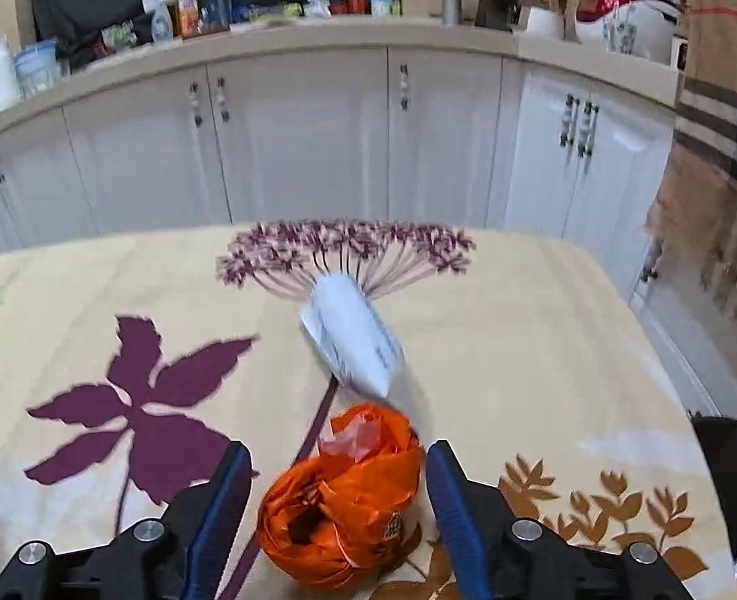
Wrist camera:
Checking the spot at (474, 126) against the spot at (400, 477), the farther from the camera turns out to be the spot at (474, 126).
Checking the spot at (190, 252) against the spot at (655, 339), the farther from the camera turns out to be the spot at (655, 339).
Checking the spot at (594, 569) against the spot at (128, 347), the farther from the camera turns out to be the spot at (128, 347).
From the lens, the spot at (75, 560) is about 57 mm away.
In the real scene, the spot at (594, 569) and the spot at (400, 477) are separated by 63 mm, point to point.
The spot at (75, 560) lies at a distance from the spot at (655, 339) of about 738 mm.
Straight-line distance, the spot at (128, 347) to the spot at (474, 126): 1033 mm.
